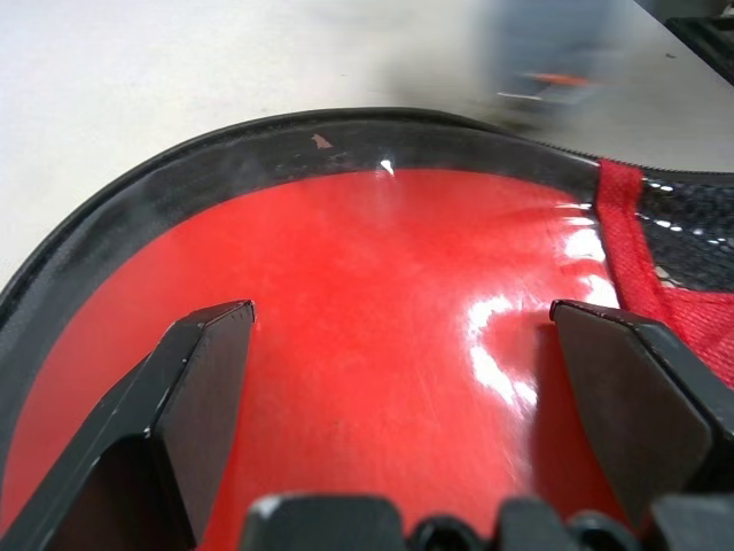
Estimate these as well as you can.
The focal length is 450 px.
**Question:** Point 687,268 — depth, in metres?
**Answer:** Depth: 0.115 m.

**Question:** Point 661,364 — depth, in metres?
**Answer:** Depth: 0.067 m.

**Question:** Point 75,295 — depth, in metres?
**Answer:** Depth: 0.118 m.

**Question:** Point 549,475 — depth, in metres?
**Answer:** Depth: 0.089 m.

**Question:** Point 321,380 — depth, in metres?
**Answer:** Depth: 0.104 m.

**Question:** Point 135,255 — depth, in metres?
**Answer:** Depth: 0.128 m.

